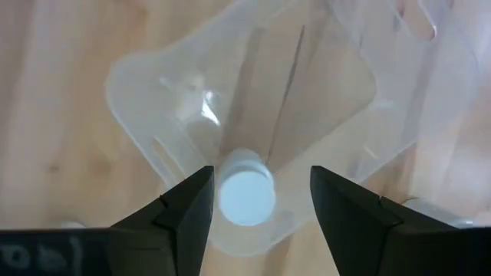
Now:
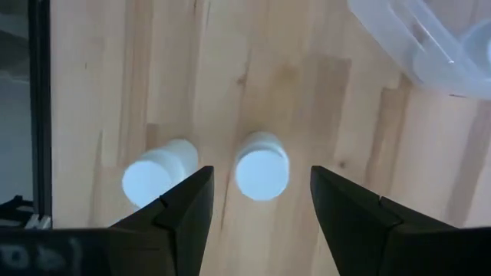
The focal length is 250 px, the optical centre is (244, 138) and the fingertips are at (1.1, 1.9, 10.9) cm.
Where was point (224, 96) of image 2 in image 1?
[34, 181]
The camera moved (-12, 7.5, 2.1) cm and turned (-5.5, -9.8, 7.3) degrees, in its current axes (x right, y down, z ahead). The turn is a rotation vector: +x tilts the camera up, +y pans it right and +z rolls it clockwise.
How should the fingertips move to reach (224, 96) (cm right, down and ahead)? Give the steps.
Same point in image 1: (34, 181)
Lens distortion: small
Corrected for the turn = (34, 181) rotated by (5.5, 9.8, -7.3) degrees = (105, 174)
Parallax in x = 105 - 224 = -119 px
Pixels from centre = 105 - 244 = -139 px
Depth = (focal length * move right - pixels from centre * move ahead) / parallax = (250 * (-12) - (-139) * 2.1) / (-119) = (-3000 - (-291.9)) / (-119) = -2708.1 / (-119) = 22.8 cm
Right of the camera = (x - centre x) * depth / focal length = (224 - 244) * 22.8 / 250 = -1.8 cm
Down from the camera = (y - centre y) * depth / focal length = (96 - 138) * 22.8 / 250 = -3.8 cm
Offset = (right, down, depth) - fingertips = (-1.8, -3.8, 22.8) - (1.1, 1.9, 10.9) = (-2.9, -5.7, 11.9) cm
Between the fingers? no
